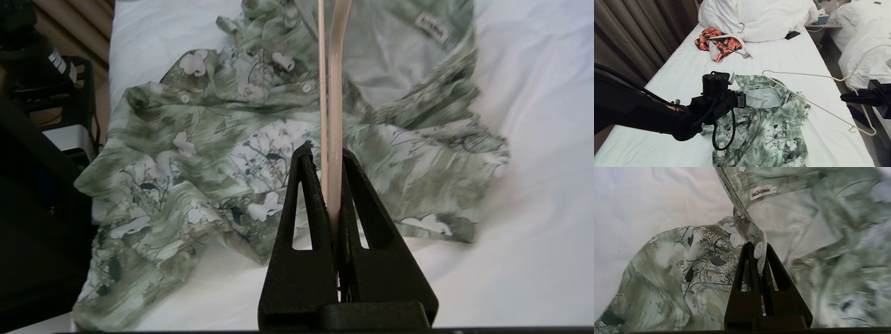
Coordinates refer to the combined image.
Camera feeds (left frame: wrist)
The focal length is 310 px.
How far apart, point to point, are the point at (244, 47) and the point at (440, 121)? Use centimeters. 33.1 centimeters
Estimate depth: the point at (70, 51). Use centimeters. 139.2 centimeters
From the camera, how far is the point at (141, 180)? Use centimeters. 41.2 centimeters
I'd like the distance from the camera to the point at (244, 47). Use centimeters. 50.1 centimeters
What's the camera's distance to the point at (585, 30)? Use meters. 0.343 meters
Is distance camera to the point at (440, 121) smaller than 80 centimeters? Yep
